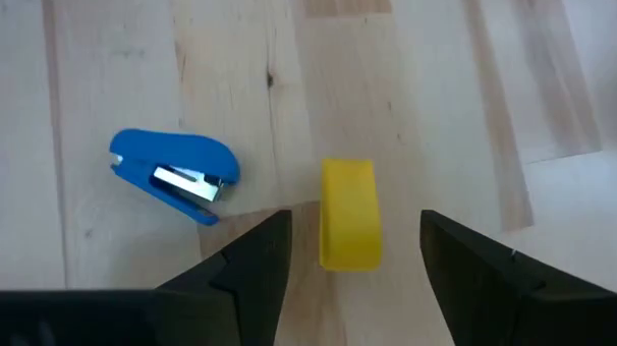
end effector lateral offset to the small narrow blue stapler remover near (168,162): 2.3 in left
